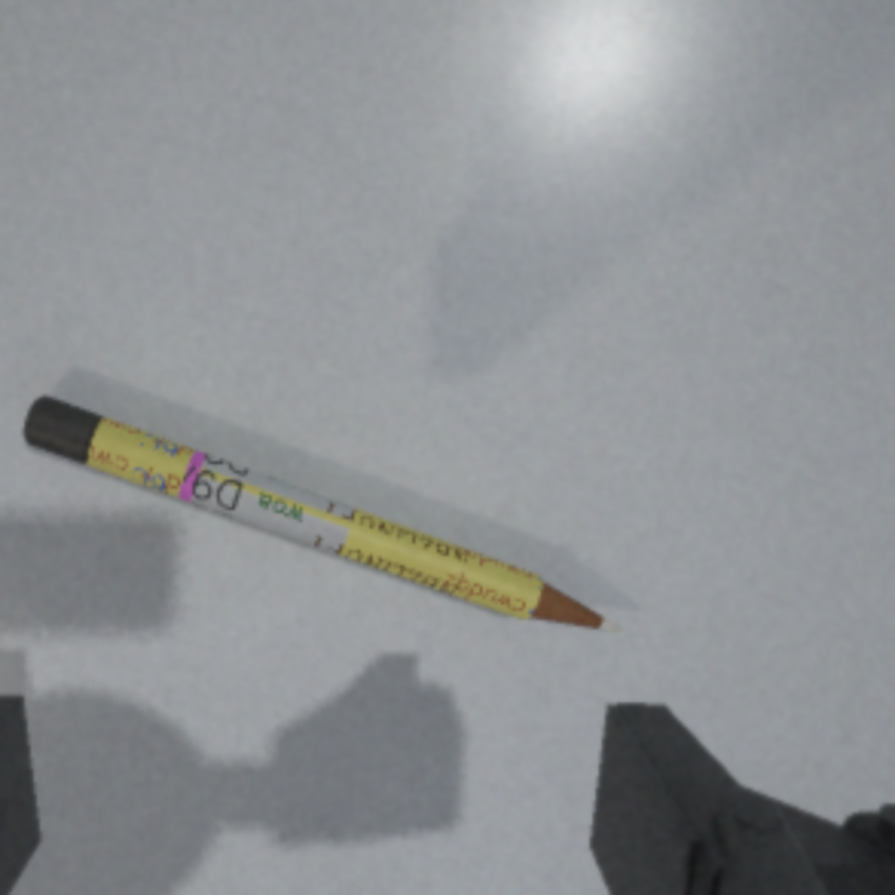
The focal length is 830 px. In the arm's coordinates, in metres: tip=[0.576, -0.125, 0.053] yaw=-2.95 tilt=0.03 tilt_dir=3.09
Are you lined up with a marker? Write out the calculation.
Marker: at (297, 514)
Spot straight below the gripper: (324, 579)
Error right in the image ≈ -0.006 m
Error up in the image ≈ 0.020 m
Image right, in the arm's axes = (cos(yaw), sin(yaw)) = (cos(-2.95), sin(-2.95)) = (-0.982, -0.190)
Image up, in the arm's axes = (-sin(yaw), cos(yaw)) = (0.190, -0.982)
Move = error right × image right + error up × image up = -0.006 × (-0.982, -0.190) + 0.020 × (0.190, -0.982) = (0.010, -0.019) m
New position = tip + move = (0.576, -0.125) + (0.010, -0.019) = (0.586, -0.144) m
Distance to move = √(0.010² + (-0.019)²) = 0.021 m
Lined up (within 0.02 m)? 0.021 ≥ 0.02, so no
